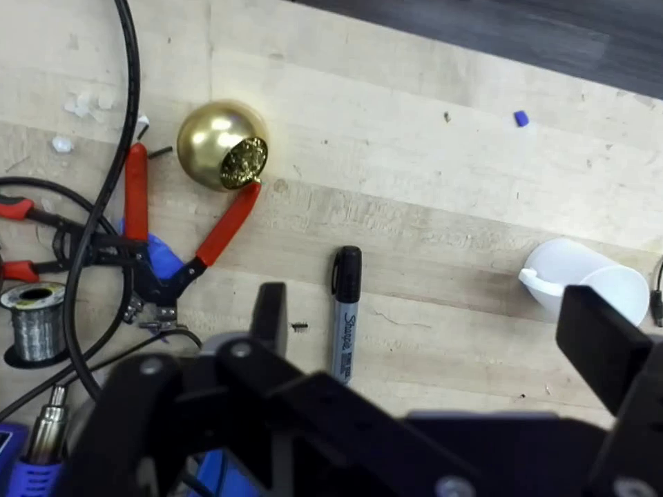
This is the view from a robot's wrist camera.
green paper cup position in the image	not in the image
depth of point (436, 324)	19.7 in
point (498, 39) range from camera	50.9 in
